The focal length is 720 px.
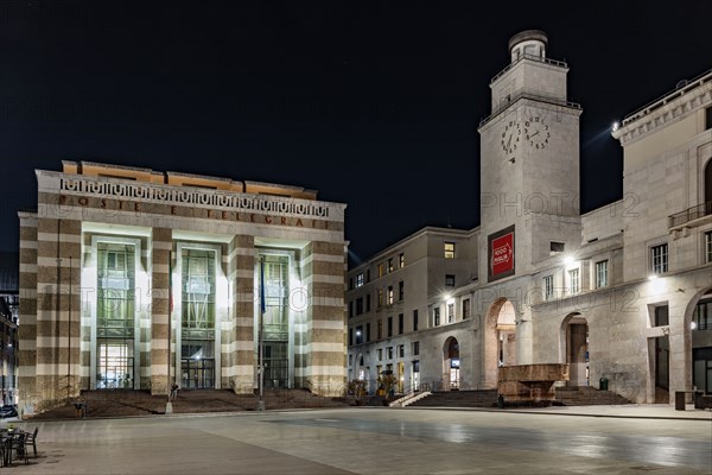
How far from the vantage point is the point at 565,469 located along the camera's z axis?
14094 mm

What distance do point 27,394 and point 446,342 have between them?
38473 mm

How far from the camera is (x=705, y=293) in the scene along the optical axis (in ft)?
143

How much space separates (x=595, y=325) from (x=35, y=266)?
42980mm

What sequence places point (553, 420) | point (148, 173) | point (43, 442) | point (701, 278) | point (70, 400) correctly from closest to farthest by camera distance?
point (43, 442) < point (553, 420) < point (701, 278) < point (70, 400) < point (148, 173)

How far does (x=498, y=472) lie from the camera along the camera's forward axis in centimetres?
1395

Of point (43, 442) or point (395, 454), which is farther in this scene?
point (43, 442)

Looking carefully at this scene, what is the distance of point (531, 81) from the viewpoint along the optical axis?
6094 centimetres

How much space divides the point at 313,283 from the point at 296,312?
3.95m

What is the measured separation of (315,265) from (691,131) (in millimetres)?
33423

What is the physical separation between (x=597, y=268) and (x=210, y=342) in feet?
110

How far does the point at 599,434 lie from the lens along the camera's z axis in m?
22.7

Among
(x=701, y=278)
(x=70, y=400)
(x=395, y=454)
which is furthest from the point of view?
(x=70, y=400)

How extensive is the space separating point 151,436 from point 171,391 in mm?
31878

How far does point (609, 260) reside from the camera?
49312 millimetres

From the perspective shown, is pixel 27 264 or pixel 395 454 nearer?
pixel 395 454

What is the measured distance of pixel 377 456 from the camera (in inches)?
683

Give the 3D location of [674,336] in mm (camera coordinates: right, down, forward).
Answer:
(18214, 5664, 41188)

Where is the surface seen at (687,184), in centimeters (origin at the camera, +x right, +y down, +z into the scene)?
(1929, -307, 4191)

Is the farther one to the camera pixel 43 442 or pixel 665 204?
pixel 665 204

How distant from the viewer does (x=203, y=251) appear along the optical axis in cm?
6481

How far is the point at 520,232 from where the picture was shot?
59.1 meters

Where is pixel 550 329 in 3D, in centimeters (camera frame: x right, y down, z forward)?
(1471, 697, 5462)
